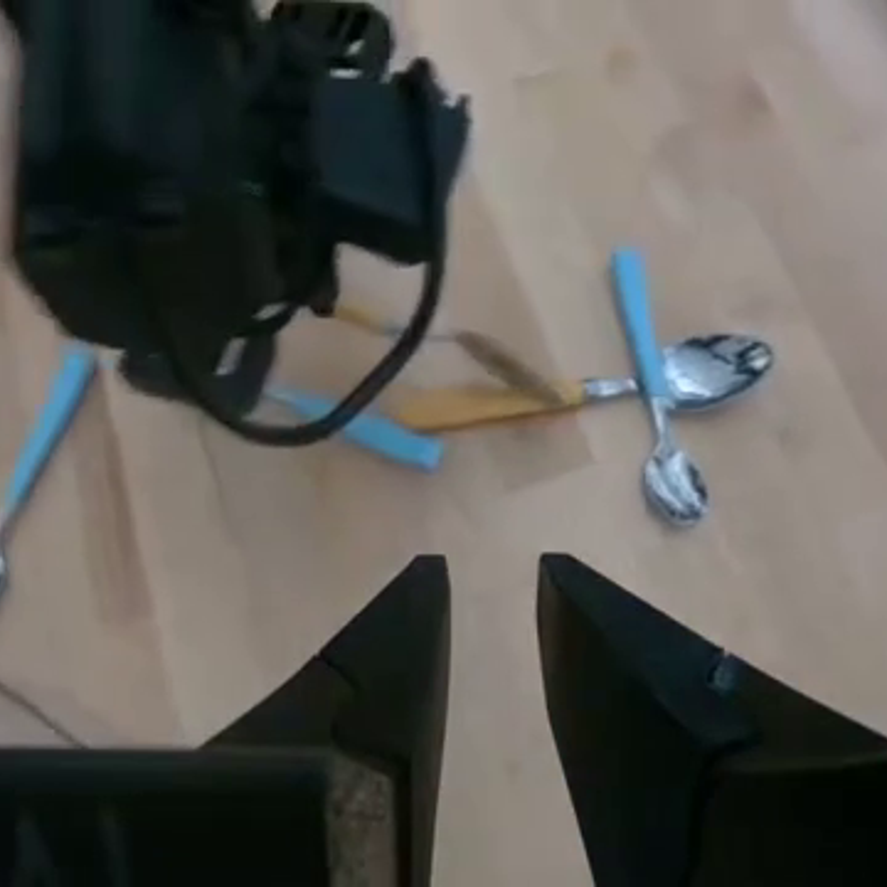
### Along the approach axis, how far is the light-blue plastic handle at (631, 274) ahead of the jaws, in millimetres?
347 millimetres

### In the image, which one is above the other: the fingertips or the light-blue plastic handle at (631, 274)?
The light-blue plastic handle at (631, 274)

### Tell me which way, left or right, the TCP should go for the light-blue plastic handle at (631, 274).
Right

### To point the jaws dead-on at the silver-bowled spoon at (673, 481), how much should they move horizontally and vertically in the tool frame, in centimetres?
Right by 11.9 centimetres, down by 9.7 centimetres

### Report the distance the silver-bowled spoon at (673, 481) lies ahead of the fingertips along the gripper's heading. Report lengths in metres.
0.268 metres

